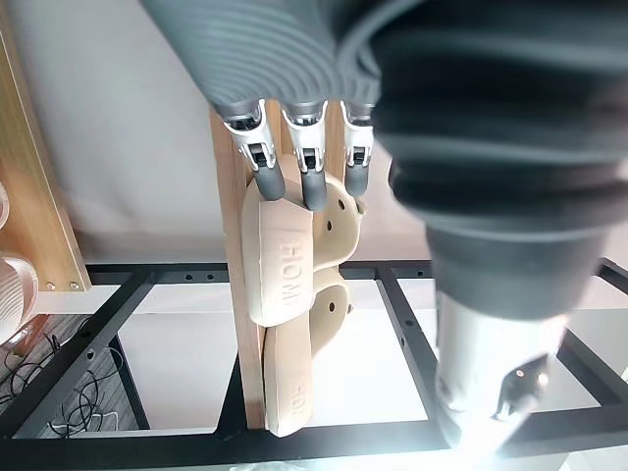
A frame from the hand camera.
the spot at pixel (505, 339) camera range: 72 mm
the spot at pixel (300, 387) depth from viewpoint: 184 mm
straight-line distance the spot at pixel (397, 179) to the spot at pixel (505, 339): 47 mm
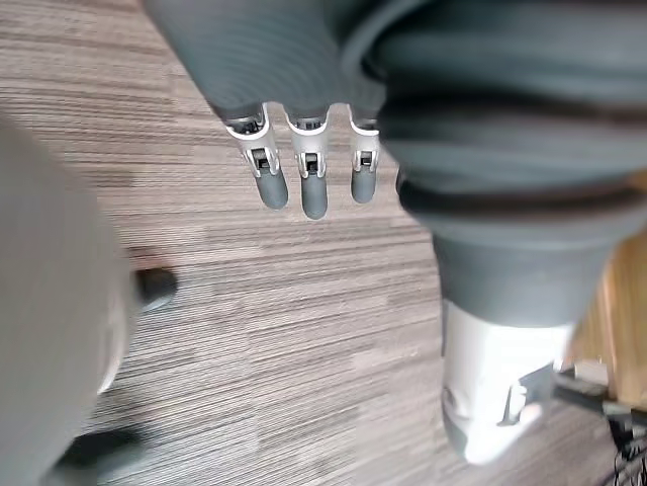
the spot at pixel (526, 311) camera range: 55 mm
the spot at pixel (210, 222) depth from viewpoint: 530 mm
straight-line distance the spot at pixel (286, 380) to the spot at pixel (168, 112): 514 mm
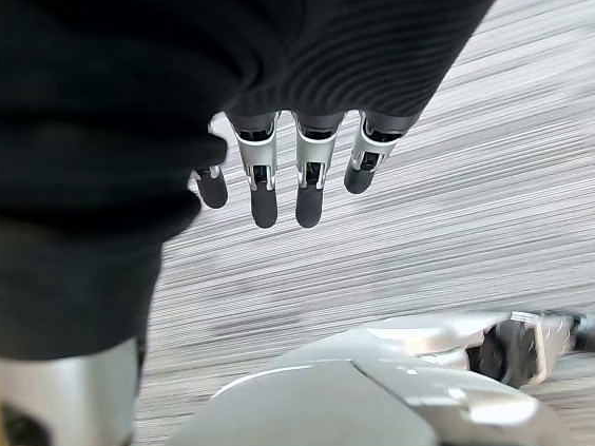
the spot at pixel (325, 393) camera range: 94 mm
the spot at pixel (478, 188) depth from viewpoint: 525 mm
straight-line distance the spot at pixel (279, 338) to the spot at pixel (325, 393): 509 mm
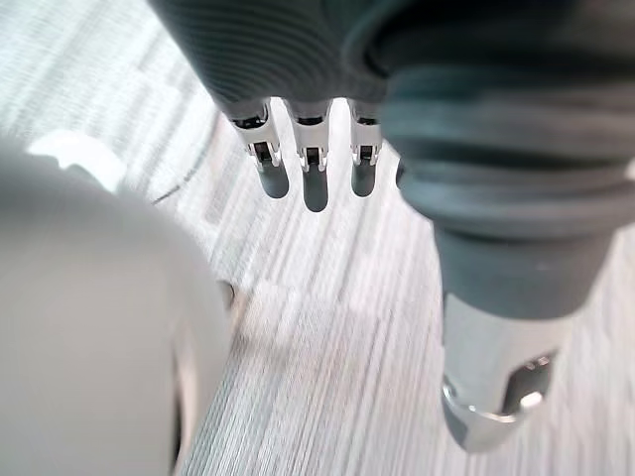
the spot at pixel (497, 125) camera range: 51 mm
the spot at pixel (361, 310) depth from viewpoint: 618 mm
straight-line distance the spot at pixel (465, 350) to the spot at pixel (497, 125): 52 mm
